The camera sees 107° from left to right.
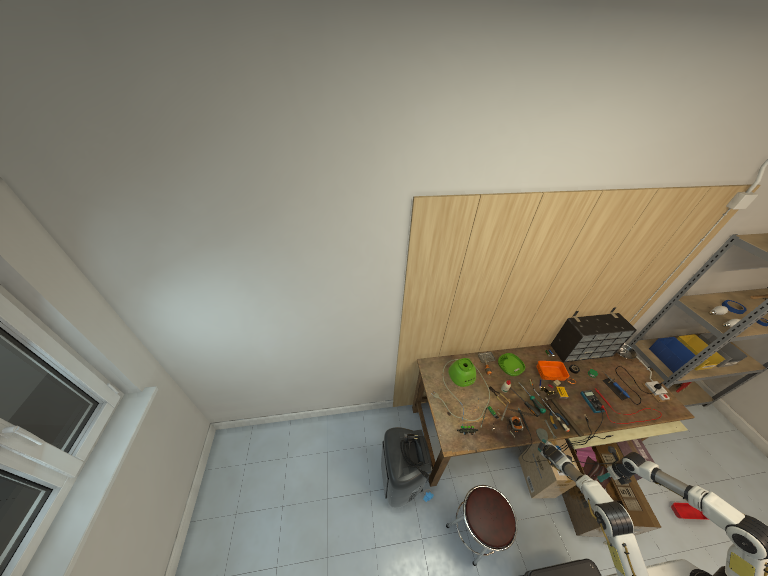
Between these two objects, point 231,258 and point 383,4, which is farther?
point 231,258

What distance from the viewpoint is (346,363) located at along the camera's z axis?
199.2 centimetres

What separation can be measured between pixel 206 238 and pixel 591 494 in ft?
6.006

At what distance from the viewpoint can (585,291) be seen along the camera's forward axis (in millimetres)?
1827

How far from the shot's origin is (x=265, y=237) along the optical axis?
1.273 metres

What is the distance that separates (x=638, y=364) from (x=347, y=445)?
7.329 ft

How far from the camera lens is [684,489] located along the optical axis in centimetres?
102.8

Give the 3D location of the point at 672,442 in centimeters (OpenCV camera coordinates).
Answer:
(235.3, 126.0, 233.2)

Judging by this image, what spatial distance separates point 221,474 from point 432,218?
2311 millimetres

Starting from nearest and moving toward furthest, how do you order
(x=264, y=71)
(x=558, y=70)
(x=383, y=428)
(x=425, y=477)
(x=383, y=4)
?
1. (x=383, y=4)
2. (x=264, y=71)
3. (x=558, y=70)
4. (x=425, y=477)
5. (x=383, y=428)

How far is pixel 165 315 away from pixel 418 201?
1.402 metres

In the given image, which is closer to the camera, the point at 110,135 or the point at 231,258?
the point at 110,135

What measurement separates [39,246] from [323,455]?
6.560 feet

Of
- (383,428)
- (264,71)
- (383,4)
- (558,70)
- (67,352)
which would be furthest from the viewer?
(383,428)

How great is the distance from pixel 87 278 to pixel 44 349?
0.320 m

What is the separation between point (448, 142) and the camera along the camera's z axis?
1121 mm

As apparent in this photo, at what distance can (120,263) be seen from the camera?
4.109ft

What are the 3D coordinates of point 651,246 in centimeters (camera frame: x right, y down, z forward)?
(154.0, -23.9, 164.5)

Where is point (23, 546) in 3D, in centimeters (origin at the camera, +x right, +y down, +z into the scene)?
(-131.9, 94.6, 104.6)

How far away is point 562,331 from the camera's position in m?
2.030

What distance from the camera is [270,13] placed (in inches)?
32.16

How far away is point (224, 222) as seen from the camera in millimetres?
1200
